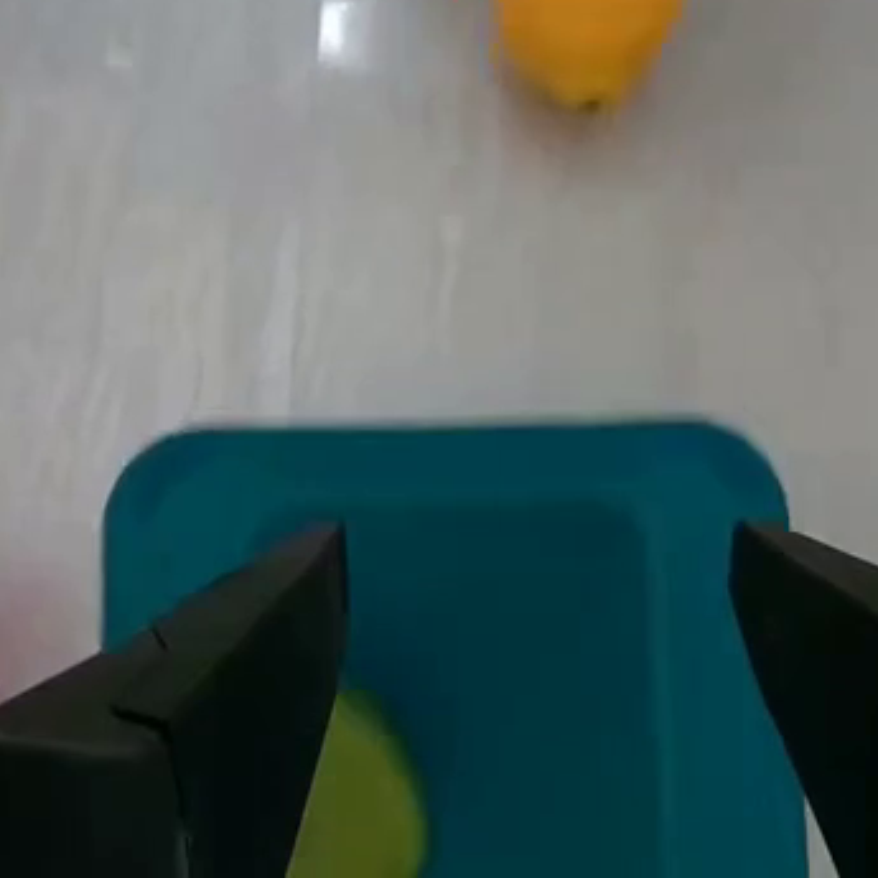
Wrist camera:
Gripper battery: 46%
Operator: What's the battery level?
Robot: The gripper battery is at 46%.
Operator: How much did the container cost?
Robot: Can't tell from the photo.
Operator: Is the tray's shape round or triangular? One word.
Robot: Rectangular
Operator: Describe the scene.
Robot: A teal container with rounded corners sits on a pale, shiny surface, with a yellow-green rounded object inside it. Two dark gripper fingers reach in from the left and right, and an orange-yellow object is partly visible at the top. The image is somewhat blurry.
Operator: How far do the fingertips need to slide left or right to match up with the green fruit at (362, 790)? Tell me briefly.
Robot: Best guess: 1.2 inches to the left.
